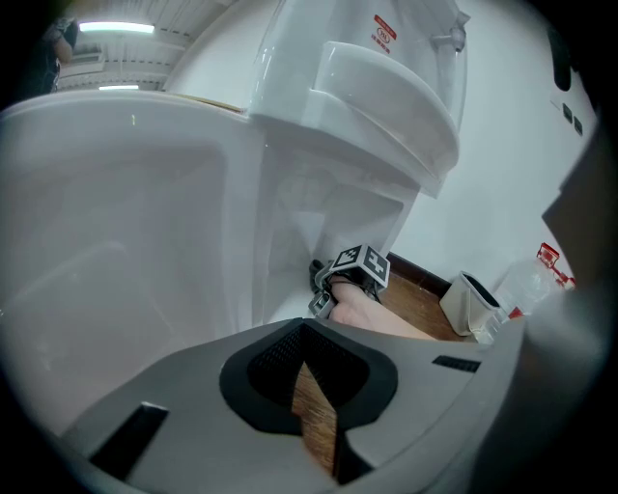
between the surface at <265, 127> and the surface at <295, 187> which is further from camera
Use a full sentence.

Looking at the surface at <265, 127> and the surface at <295, 187>, the one further back is the surface at <295, 187>.

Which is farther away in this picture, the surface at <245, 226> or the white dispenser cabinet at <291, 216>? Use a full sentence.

From the camera's viewpoint, the farther of the surface at <245, 226> and the white dispenser cabinet at <291, 216> is the white dispenser cabinet at <291, 216>.

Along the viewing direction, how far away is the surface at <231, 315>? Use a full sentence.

The surface at <231, 315> has a depth from the camera of 14.0 cm.

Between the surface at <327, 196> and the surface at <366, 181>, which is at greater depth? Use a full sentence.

Checking the surface at <327, 196> against the surface at <366, 181>, the farther from the camera turns out to be the surface at <327, 196>.

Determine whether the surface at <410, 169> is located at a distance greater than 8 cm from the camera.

yes

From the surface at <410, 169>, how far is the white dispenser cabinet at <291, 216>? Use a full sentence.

The actual distance between the surface at <410, 169> and the white dispenser cabinet at <291, 216> is close to 25.7 cm.

